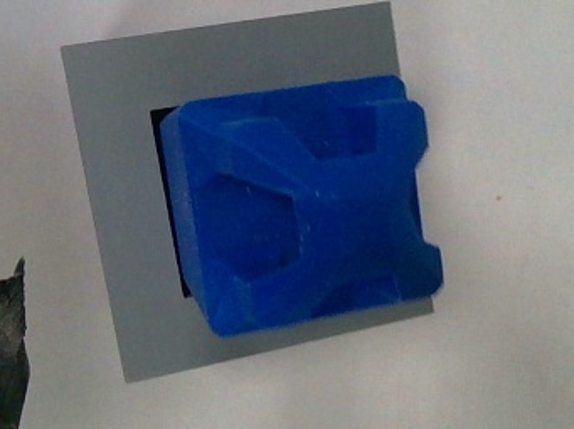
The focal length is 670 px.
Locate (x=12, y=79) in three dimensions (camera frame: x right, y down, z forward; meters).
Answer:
(-0.101, -0.049, 0.238)

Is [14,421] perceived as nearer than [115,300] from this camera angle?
Yes

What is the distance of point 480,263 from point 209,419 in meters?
0.133

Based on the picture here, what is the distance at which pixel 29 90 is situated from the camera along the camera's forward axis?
9.43 inches

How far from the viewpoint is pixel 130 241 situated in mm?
175

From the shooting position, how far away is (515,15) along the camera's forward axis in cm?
29.1

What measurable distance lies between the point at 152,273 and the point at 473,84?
17.4 centimetres

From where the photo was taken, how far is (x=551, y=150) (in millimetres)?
304

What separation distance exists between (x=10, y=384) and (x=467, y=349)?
0.243 meters

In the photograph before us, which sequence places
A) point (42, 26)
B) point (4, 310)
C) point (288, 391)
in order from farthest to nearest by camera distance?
point (288, 391) > point (42, 26) > point (4, 310)

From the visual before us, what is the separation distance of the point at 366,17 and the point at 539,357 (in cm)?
19.4

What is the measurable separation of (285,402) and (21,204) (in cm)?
13.1

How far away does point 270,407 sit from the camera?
27.4cm

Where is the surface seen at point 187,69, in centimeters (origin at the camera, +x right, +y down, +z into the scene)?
(-2.6, -3.8, 17.4)

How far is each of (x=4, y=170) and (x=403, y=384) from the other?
0.604ft

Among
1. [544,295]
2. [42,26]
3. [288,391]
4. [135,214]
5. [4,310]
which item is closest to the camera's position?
[4,310]

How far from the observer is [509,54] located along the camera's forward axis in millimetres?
292

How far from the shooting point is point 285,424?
0.276 metres

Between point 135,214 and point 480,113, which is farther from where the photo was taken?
point 480,113

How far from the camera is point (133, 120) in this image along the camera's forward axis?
0.564 feet

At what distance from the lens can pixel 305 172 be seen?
105mm

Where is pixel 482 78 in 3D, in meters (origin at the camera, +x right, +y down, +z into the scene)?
(0.083, -0.058, 0.289)

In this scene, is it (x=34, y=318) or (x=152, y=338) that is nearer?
(x=152, y=338)
